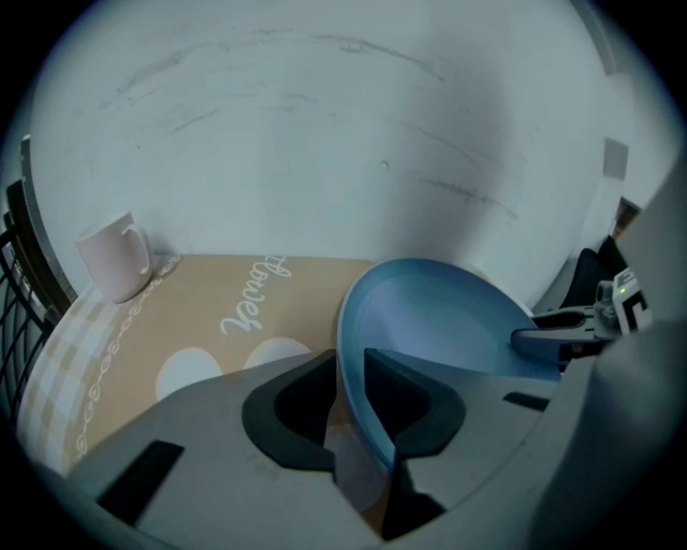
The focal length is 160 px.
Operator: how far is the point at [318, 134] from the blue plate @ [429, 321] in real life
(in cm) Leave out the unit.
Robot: 23.9
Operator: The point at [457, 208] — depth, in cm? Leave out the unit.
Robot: 22.7
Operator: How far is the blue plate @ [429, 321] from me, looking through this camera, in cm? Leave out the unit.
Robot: 15.7
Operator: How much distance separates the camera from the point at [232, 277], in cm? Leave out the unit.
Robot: 17.2
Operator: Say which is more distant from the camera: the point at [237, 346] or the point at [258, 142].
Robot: point at [258, 142]
